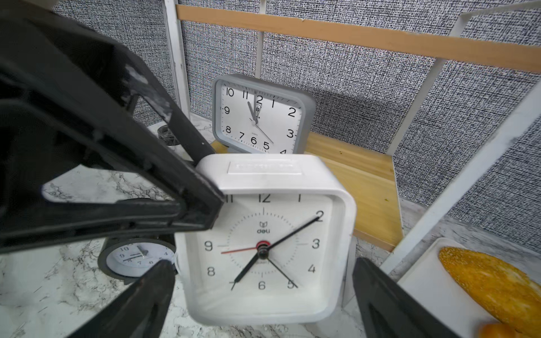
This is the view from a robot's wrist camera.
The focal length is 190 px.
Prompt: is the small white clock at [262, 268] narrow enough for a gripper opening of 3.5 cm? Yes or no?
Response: No

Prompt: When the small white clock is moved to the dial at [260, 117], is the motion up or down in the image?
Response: Up

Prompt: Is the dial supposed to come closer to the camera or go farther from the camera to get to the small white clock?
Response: Closer

